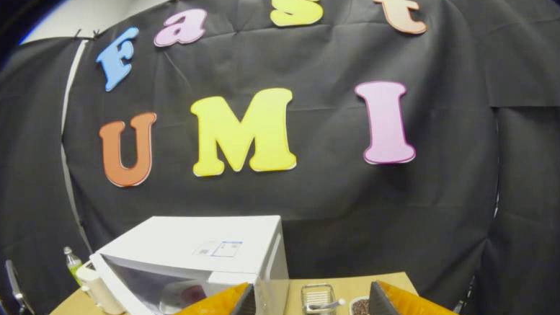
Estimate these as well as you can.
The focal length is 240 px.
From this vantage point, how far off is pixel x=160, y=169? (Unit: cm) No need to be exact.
I'd estimate 78 centimetres.
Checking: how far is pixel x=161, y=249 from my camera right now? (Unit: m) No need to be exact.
Somewhere near 0.42 metres.
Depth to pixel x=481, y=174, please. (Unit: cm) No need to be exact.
That's 62 centimetres.
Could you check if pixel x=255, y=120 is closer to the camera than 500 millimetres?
no
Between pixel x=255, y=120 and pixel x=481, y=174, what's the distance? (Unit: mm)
Just about 856 millimetres.
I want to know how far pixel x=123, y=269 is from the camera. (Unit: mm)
Somewhere near 418 millimetres.
